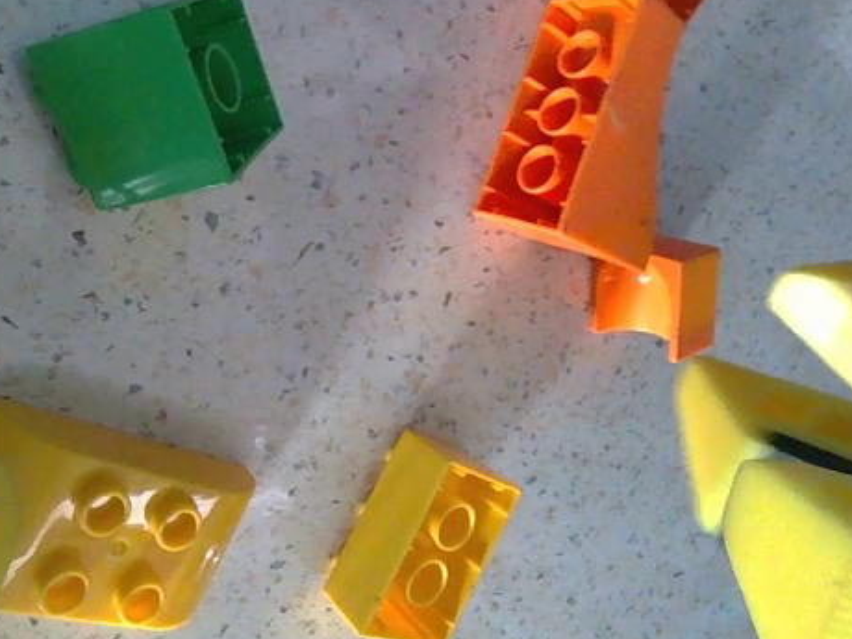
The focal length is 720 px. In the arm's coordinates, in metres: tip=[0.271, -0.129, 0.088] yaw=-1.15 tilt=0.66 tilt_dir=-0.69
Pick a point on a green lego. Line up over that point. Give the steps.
Green lego: at (156, 95)
Spot straight below the gripper: (166, 327)
Offset right in the picture ~ -0.008 m
Offset up in the picture ~ 0.050 m
Picture right, in the arm's axes = (cos(yaw), sin(yaw)) = (cos(-1.15), sin(-1.15)) = (0.408, -0.913)
Picture up, in the arm's axes = (-sin(yaw), cos(yaw)) = (0.913, 0.408)
Move = offset right * picture right + offset up * picture up = -0.008 * (0.408, -0.913) + 0.050 * (0.913, 0.408) = (0.042, 0.028) m
Goal = tip + move = (0.271, -0.129) + (0.042, 0.028) = (0.313, -0.101) m
Length of the move = sqrt(0.042**2 + 0.028**2) = 0.050 m
Lined up before the move (within 0.02 m)? 0.050 >= 0.02, so no
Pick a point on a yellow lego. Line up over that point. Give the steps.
Yellow lego: at (415, 554)
Spot straight below the gripper: (166, 327)
Offset right in the picture ~ 0.053 m
Offset up in the picture ~ -0.065 m
Picture right, in the arm's axes = (cos(yaw), sin(yaw)) = (cos(-1.15), sin(-1.15)) = (0.408, -0.913)
Picture up, in the arm's axes = (-sin(yaw), cos(yaw)) = (0.913, 0.408)
Move = offset right * picture right + offset up * picture up = 0.053 * (0.408, -0.913) + (-0.065) * (0.913, 0.408) = (-0.038, -0.075) m
Goal = tip + move = (0.271, -0.129) + (-0.038, -0.075) = (0.233, -0.204) m
Length of the move = sqrt((-0.038)**2 + (-0.075)**2) = 0.084 m
Lined up before the move (within 0.02 m)? 0.084 >= 0.02, so no
